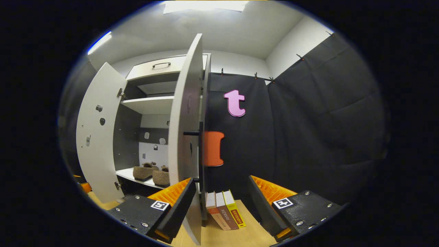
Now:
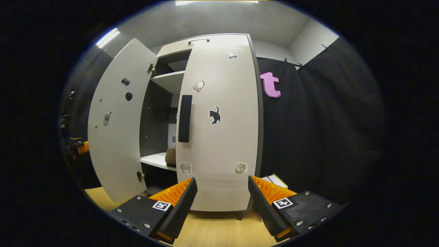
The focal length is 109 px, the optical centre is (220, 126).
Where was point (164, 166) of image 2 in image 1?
[133, 179]
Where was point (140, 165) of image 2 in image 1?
[116, 177]
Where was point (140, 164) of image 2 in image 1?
[116, 176]
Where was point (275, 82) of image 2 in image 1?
[240, 100]
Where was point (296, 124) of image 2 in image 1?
[260, 141]
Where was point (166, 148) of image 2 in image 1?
[138, 163]
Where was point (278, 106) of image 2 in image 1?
[241, 125]
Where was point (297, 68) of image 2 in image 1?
[267, 82]
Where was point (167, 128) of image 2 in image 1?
[137, 146]
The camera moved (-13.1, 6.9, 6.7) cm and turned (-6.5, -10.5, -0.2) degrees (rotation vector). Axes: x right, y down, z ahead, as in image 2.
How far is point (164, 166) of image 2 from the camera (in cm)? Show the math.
Same point in image 1: (133, 179)
Lens distortion: too large to triangulate
Estimated depth ≈ 37.3 cm
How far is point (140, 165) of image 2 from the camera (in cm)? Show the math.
Same point in image 1: (116, 177)
Lens distortion: too large to triangulate
Estimated depth ≈ 37.5 cm
